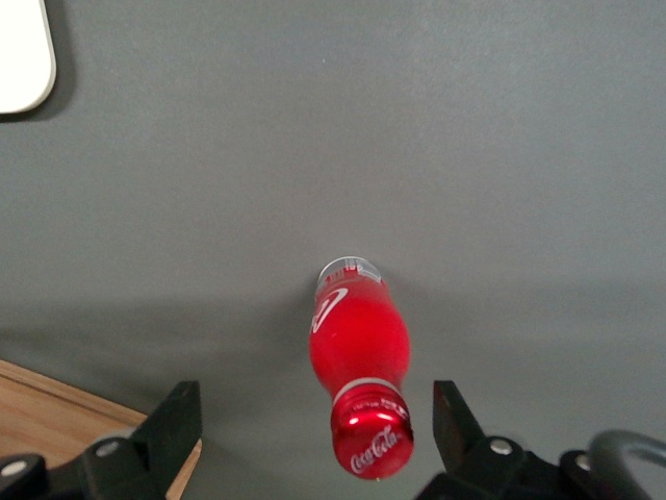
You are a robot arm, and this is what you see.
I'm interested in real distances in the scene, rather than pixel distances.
How far is the spot at pixel x=515, y=271 to the spot at pixel x=451, y=57? 16.5 cm
Estimate the real-world distance between the bottle at x=361, y=354 and the spot at pixel x=78, y=463. (Use 'NOT_FOUND' if it's out of view.) 10.3 cm
What's the z-distance of the spot at pixel x=604, y=191 from the camera? 30.0 cm
